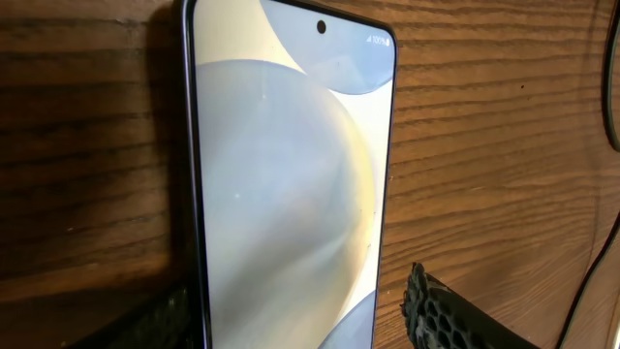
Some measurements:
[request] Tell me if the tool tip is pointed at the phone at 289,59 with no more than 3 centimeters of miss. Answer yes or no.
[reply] No.
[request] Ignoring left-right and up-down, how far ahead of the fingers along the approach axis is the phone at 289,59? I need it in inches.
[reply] Approx. 0.7 inches.
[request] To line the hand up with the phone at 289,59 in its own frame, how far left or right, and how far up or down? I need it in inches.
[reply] Left: 0.2 inches / up: 2.5 inches.
